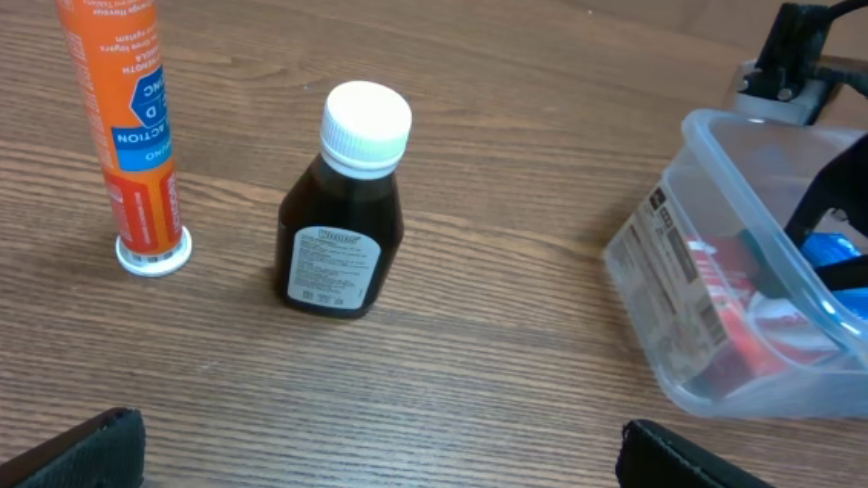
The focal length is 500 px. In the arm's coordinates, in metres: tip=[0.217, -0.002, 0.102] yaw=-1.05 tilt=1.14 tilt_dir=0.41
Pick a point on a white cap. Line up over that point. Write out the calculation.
White cap: pixel (366, 124)
Spot straight below the gripper: below the image
Error right in the image ≈ -0.003 m
Error up in the image ≈ 0.101 m
Image right, in the arm's axes = (cos(yaw), sin(yaw)) = (cos(-1.05), sin(-1.05)) = (0.498, -0.867)
Image up, in the arm's axes = (-sin(yaw), cos(yaw)) = (0.867, 0.498)
Move = error right × image right + error up × image up = -0.003 × (0.498, -0.867) + 0.101 × (0.867, 0.498) = (0.086, 0.053) m
Target = tip + move = (0.217, -0.002) + (0.086, 0.053) = (0.303, 0.051) m
Distance to move = √(0.086² + 0.053²) = 0.101 m
Lined up before moving (within 0.02 m)? 0.101 ≥ 0.02, so no
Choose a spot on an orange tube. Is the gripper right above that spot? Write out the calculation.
Orange tube: pixel (107, 13)
Spot straight below the gripper: below the image
Error right in the image ≈ -0.082 m
Error up in the image ≈ 0.109 m
Image right, in the arm's axes = (cos(yaw), sin(yaw)) = (cos(-1.05), sin(-1.05)) = (0.498, -0.867)
Image up, in the arm's axes = (-sin(yaw), cos(yaw)) = (0.867, 0.498)
Move = error right × image right + error up × image up = -0.082 × (0.498, -0.867) + 0.109 × (0.867, 0.498) = (0.054, 0.125) m
Target = tip + move = (0.217, -0.002) + (0.054, 0.125) = (0.271, 0.123) m
Distance to move = √(0.054² + 0.125²) = 0.136 m
Lined up (within 0.02 m)? 0.136 ≥ 0.02, so no
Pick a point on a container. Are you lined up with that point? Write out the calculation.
Container: pixel (753, 338)
Spot straight below the gripper: below the image
Error right in the image ≈ 0.179 m
Error up in the image ≈ 0.074 m
Image right, in the arm's axes = (cos(yaw), sin(yaw)) = (cos(-1.05), sin(-1.05)) = (0.498, -0.867)
Image up, in the arm's axes = (-sin(yaw), cos(yaw)) = (0.867, 0.498)
Move = error right × image right + error up × image up = 0.179 × (0.498, -0.867) + 0.074 × (0.867, 0.498) = (0.153, -0.118) m
Target = tip + move = (0.217, -0.002) + (0.153, -0.118) = (0.370, -0.120) m
Distance to move = √(0.153² + (-0.118)²) = 0.193 m
Lined up (within 0.02 m)? 0.193 ≥ 0.02, so no
